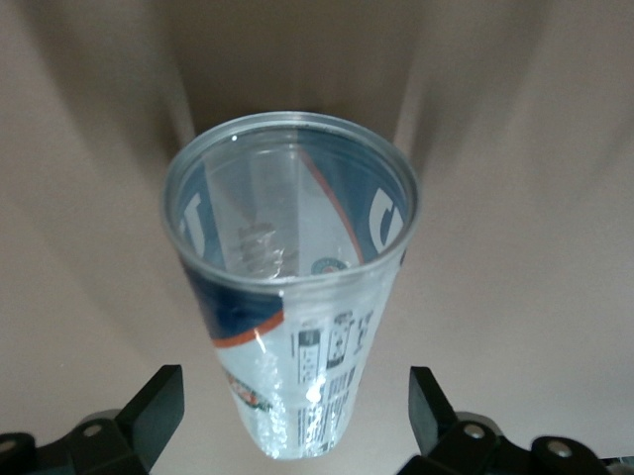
Q: Say the depth of point <513, 238>. Give it in inches.
A: ~7.7 inches
Q: Of point <519, 382> and point <57, 386>, which one is farther from the camera?
A: point <519, 382>
Q: From the camera's point of view, which is nearer: point <514, 147> or point <527, 393>?
A: point <514, 147>
